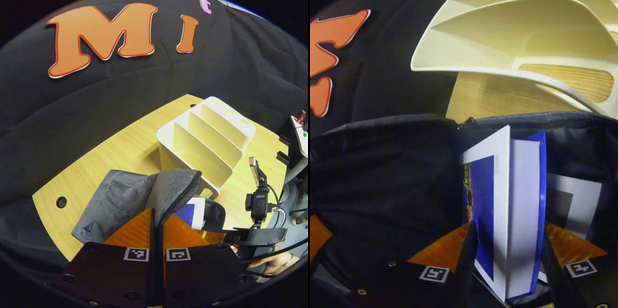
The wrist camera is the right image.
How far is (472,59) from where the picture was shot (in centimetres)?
21.9

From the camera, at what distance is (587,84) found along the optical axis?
147 millimetres

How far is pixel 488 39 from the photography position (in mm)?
195

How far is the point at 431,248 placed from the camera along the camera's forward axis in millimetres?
91

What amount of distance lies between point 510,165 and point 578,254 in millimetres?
70

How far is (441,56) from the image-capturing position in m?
0.204

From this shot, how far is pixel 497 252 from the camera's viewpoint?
9.3 centimetres

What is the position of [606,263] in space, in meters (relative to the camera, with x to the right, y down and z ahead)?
(0.063, 0.061, 0.042)

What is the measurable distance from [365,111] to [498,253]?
467 millimetres

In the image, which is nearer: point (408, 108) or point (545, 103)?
point (545, 103)

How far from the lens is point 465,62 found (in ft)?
0.713

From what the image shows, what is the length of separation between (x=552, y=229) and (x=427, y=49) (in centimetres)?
27.7

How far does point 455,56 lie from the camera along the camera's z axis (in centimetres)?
21.0

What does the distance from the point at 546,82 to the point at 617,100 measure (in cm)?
13.0

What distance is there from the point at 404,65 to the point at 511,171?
0.459 meters

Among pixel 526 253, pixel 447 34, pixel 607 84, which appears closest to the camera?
pixel 526 253

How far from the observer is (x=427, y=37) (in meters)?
0.188

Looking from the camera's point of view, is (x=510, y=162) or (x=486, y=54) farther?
(x=486, y=54)

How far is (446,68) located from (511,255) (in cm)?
16.1

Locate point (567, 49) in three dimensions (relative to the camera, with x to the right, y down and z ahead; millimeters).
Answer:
(119, -152, 144)

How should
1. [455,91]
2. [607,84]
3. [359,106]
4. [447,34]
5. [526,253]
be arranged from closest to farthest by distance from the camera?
[526,253] → [607,84] → [447,34] → [359,106] → [455,91]

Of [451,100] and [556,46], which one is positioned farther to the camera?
[451,100]

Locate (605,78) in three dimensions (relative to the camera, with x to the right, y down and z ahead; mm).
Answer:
(154, -101, 123)
